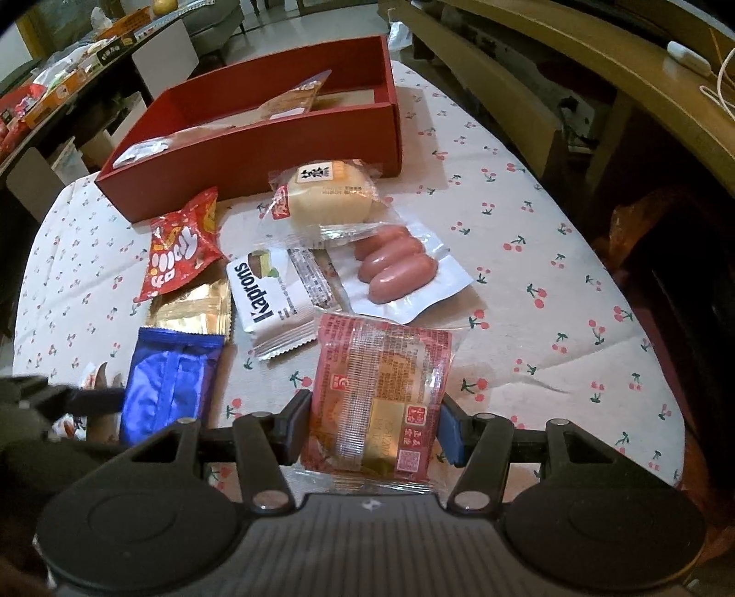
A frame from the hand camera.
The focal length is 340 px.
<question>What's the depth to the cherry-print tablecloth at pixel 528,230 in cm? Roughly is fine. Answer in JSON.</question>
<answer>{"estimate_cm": 23}</answer>
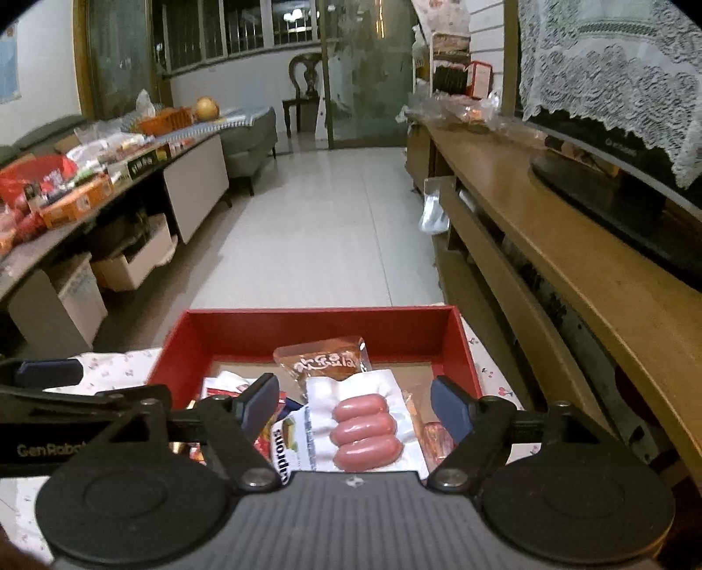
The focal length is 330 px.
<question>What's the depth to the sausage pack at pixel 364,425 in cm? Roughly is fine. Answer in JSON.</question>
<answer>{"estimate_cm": 21}</answer>
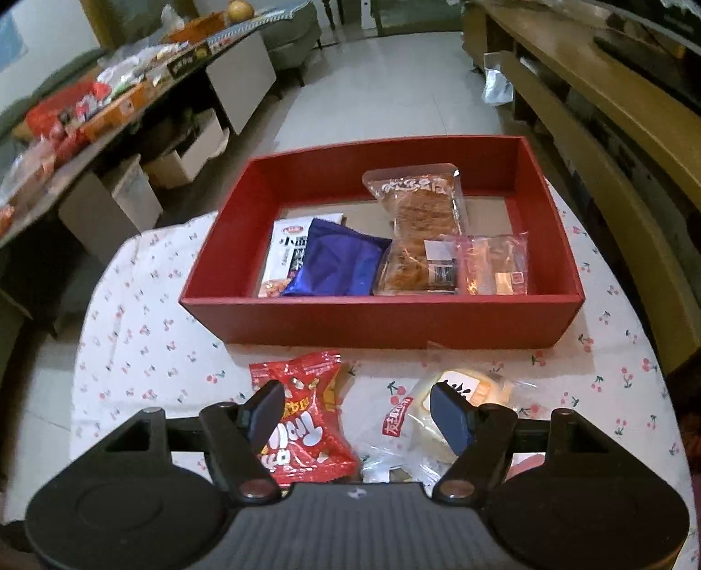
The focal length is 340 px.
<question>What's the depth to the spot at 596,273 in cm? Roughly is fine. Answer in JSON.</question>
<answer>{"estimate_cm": 25}</answer>
